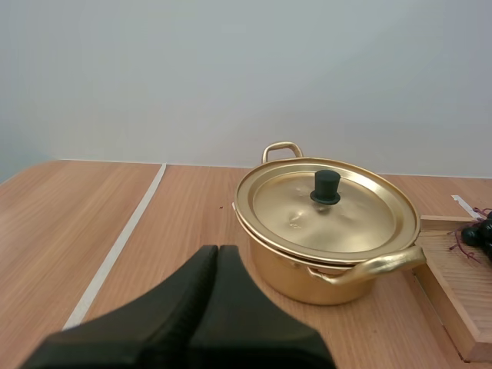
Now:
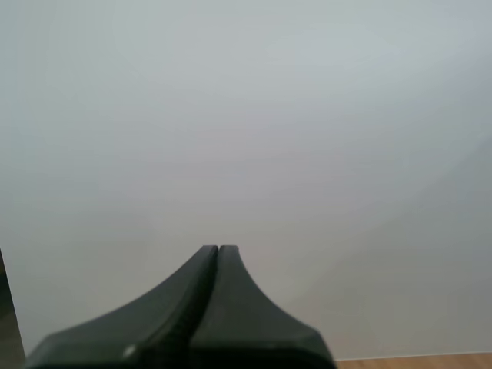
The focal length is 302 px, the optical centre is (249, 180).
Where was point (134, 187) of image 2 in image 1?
out of view
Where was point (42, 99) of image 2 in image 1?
out of view
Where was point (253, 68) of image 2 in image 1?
out of view
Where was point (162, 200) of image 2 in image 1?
out of view
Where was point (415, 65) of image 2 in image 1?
out of view
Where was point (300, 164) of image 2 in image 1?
out of view
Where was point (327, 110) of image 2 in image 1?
out of view
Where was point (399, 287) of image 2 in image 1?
[446, 94]
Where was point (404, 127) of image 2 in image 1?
out of view
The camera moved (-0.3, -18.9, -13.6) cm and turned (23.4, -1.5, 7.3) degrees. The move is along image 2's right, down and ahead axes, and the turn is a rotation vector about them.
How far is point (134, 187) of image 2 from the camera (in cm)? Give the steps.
Same point in image 1: out of view, so can't triangulate
Estimated depth ≈ 52.8 cm
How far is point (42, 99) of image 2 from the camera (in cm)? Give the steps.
Same point in image 1: out of view, so can't triangulate
Estimated depth ≈ 48.6 cm
